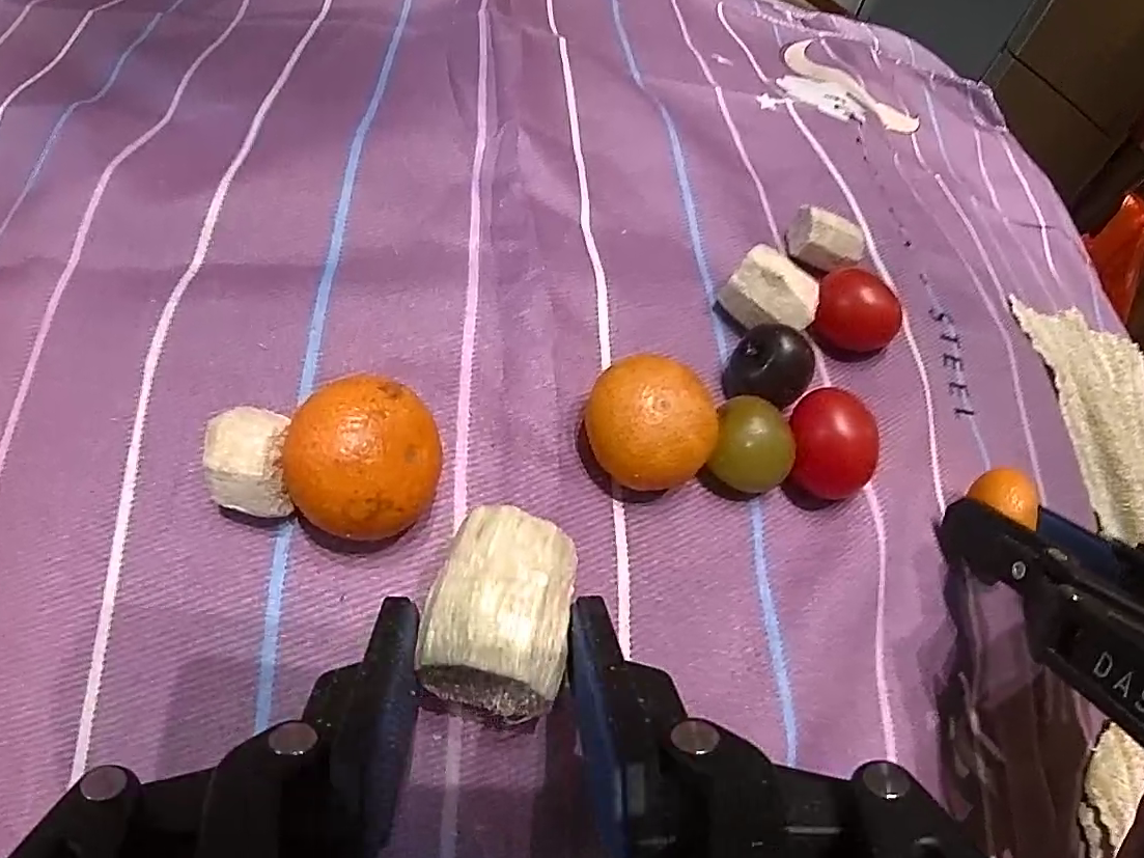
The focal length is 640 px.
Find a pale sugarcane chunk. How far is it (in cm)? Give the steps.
Pixel: (497, 605)
Endpoints: (424, 602), (568, 623)
Apparent span = √((568 − 424)² + (623 − 602)²) = 146 px
Actual span ≈ 2.7 cm
Distance from the camera = focal length × actual span ÷ apparent span = 640 × 2.7 ÷ 146 = 11.8 cm
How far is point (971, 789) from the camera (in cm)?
14.2
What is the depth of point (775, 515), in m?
0.173
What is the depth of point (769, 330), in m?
0.179
